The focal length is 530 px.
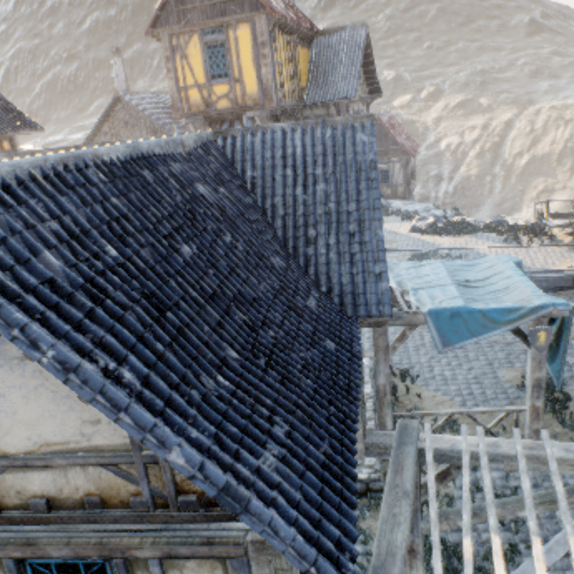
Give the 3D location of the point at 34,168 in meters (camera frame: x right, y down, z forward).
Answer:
(-2.12, -0.99, 4.52)

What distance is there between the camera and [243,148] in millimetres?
10020

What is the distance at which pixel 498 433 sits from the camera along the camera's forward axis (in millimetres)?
10576

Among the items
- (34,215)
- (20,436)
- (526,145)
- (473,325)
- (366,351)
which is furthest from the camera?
(526,145)

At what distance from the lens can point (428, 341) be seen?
50.2 feet

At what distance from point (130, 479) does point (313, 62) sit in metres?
22.2

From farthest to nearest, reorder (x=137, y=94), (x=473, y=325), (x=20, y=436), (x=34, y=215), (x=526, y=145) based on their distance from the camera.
(x=526, y=145), (x=137, y=94), (x=473, y=325), (x=20, y=436), (x=34, y=215)

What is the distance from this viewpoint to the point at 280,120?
2119 centimetres

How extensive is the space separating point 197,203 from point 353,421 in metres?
3.47

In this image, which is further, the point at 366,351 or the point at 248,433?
the point at 366,351

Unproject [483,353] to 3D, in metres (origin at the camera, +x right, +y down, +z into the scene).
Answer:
(5.30, 1.79, 14.23)

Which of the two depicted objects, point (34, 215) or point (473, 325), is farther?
point (473, 325)

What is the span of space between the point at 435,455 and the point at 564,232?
22.5 m

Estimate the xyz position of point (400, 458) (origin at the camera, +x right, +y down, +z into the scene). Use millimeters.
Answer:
(1184, 1784, 5518)

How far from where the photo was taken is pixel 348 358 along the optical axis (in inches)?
273

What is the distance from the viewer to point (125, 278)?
4.45 meters

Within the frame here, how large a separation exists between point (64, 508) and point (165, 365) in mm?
1791

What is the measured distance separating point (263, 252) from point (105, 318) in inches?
165

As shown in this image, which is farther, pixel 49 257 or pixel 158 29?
pixel 158 29

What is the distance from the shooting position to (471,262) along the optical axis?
11.9m

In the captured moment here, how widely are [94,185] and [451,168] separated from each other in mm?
66805

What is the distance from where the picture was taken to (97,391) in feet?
11.0

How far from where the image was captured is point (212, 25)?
18.8 meters
